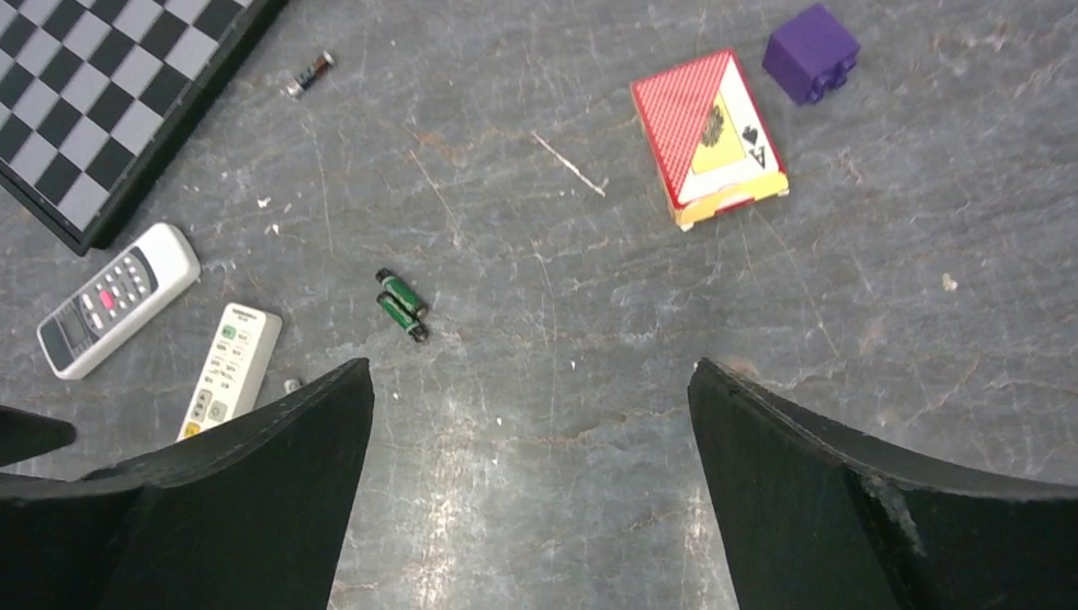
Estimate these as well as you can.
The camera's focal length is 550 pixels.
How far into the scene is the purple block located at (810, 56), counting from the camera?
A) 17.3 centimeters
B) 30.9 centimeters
B)
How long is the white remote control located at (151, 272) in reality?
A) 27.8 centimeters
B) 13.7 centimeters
B)
